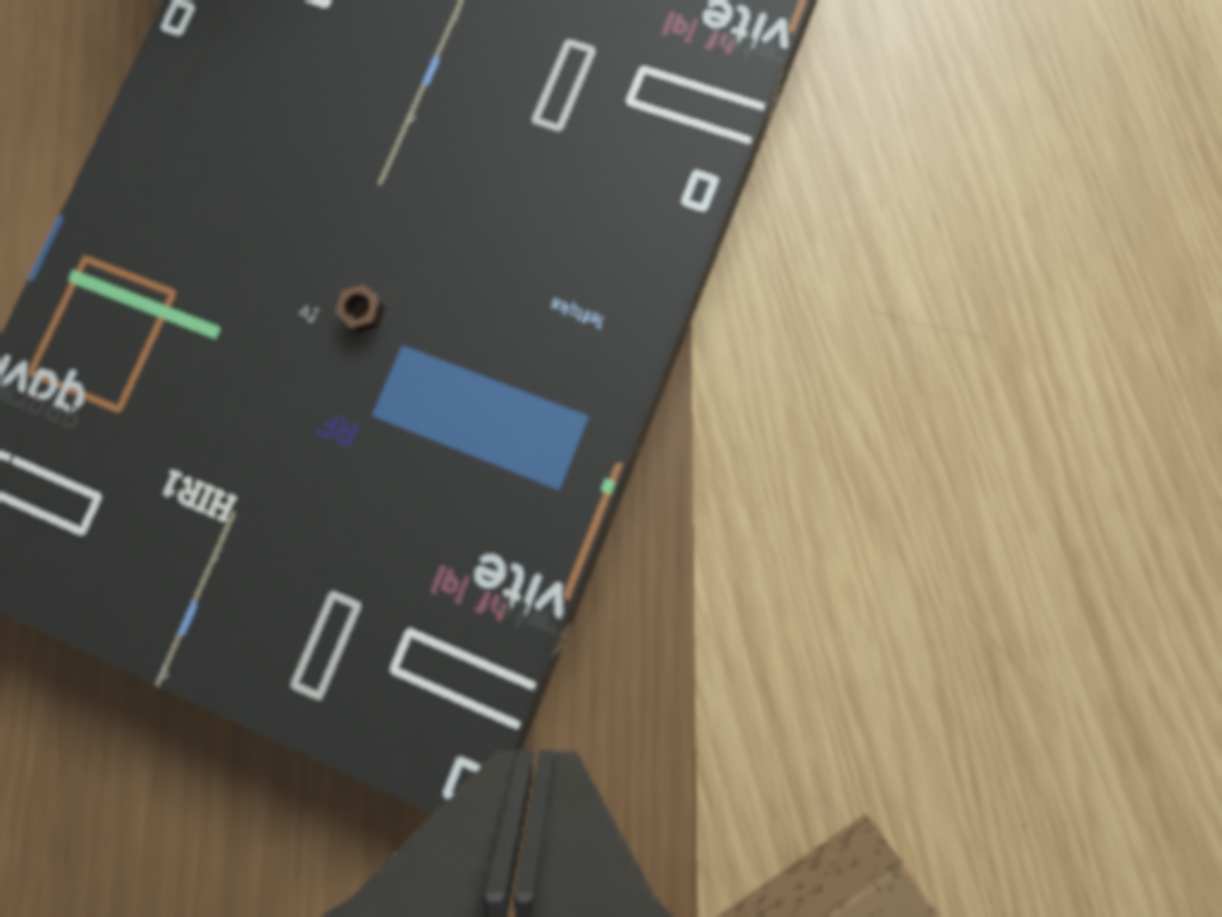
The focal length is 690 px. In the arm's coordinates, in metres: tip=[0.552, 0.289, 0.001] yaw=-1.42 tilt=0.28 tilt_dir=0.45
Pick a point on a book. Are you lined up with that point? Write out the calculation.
Book: at (409, 447)
Spot straight below the gripper: (597, 658)
Error right in the image: about -0.044 m
Error up in the image: about 0.053 m
Image right, in the arm's axes = (cos(yaw), sin(yaw)) = (cos(-1.42), sin(-1.42)) = (0.150, -0.989)
Image up, in the arm's axes = (-sin(yaw), cos(yaw)) = (0.989, 0.150)
Move = error right * image right + error up * image up = -0.044 * (0.150, -0.989) + 0.053 * (0.989, 0.150) = (0.046, 0.051) m
Goal = tip + move = (0.552, 0.289) + (0.046, 0.051) = (0.598, 0.340) m
Length of the move = sqrt(0.046^2 + 0.051^2) = 0.069 m
Lined up (within 0.02 m)? 0.069 >= 0.02, so no
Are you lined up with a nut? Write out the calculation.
Nut: at (352, 302)
Spot straight below the gripper: (597, 658)
Error right in the image: about -0.060 m
Error up in the image: about 0.090 m
Image right, in the arm's axes = (cos(yaw), sin(yaw)) = (cos(-1.42), sin(-1.42)) = (0.150, -0.989)
Image up, in the arm's axes = (-sin(yaw), cos(yaw)) = (0.989, 0.150)
Move = error right * image right + error up * image up = -0.060 * (0.150, -0.989) + 0.090 * (0.989, 0.150) = (0.080, 0.073) m
Goal = tip + move = (0.552, 0.289) + (0.080, 0.073) = (0.632, 0.362) m
Length of the move = sqrt(0.080^2 + 0.073^2) = 0.108 m
Lined up (within 0.02 m)? 0.108 >= 0.02, so no
